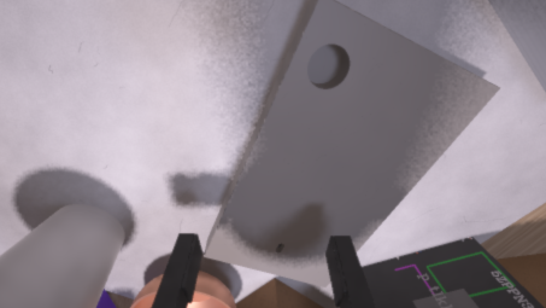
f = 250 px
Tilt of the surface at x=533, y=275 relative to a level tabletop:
90°
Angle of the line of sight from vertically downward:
28°
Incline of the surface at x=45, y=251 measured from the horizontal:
84°
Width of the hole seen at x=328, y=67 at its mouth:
2.0 cm
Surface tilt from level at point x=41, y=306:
84°
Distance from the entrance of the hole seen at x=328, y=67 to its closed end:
1.3 cm
